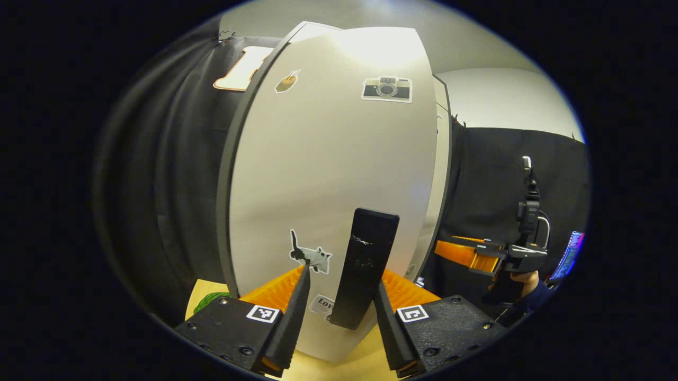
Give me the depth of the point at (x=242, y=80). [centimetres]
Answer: about 40.7 centimetres
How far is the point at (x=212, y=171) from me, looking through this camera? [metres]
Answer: about 0.439 metres
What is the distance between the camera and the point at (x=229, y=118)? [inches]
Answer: about 16.9 inches
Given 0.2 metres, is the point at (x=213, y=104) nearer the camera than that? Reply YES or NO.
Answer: NO
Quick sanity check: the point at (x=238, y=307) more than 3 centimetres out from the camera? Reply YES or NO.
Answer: YES
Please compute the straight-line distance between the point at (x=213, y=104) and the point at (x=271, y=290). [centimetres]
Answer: about 64.9 centimetres
